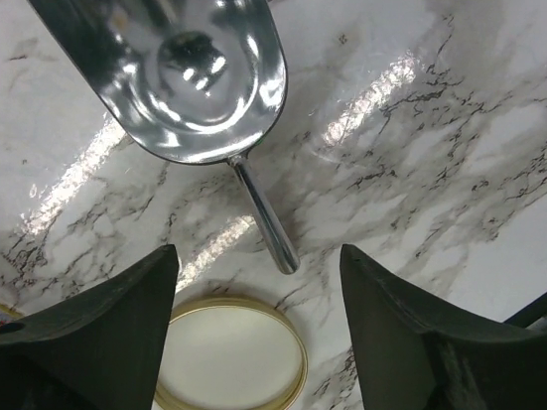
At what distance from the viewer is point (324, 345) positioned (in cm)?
21.3

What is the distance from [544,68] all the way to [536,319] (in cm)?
13.7

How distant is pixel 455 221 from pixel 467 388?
150 millimetres

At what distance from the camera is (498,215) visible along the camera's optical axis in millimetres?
189

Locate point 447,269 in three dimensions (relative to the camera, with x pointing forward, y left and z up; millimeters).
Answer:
(199, -89, -33)

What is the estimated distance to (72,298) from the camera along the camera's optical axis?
0.300 feet

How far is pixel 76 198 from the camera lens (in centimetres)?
17.5

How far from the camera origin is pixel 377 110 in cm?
16.8

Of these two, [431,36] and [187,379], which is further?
[187,379]

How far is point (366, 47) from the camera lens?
0.16 m

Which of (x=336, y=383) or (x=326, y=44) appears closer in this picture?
(x=326, y=44)

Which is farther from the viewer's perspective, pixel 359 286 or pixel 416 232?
pixel 416 232

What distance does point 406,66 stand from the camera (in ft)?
0.53

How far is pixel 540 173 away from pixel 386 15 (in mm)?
105

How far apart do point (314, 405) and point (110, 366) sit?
0.17 m

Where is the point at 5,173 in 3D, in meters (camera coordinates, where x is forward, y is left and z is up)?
(0.169, 0.118, 0.014)

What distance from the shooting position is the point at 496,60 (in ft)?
0.53

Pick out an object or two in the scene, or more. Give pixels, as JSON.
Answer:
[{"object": "metal scoop", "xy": [183, 63]}]
